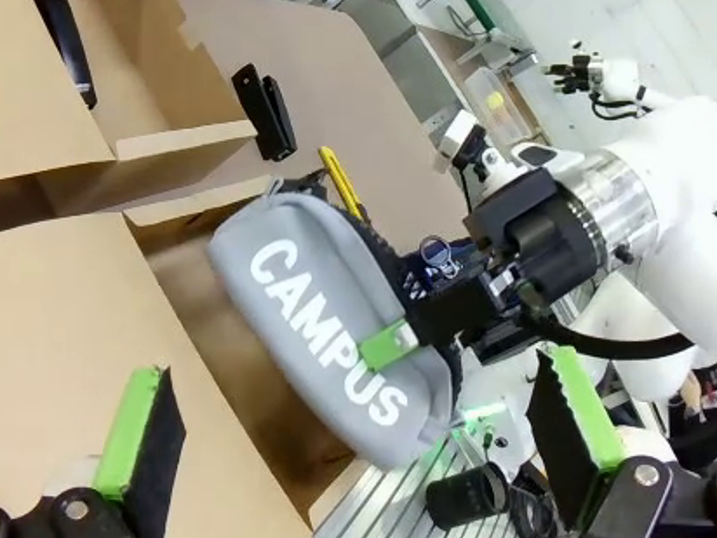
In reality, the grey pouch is 3.7 inches wide.
